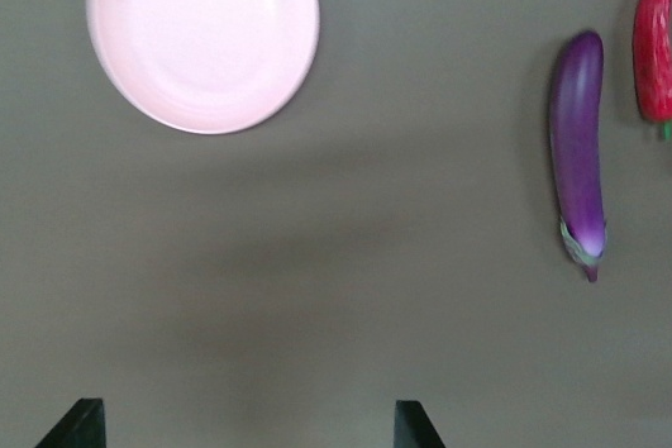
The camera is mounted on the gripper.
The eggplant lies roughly 43.0 cm from the fingertips.
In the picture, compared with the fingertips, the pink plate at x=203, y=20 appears higher.
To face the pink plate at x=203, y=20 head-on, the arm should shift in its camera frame up.
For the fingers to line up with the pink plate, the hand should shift 6.1 cm to the left.
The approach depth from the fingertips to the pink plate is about 29.0 cm.
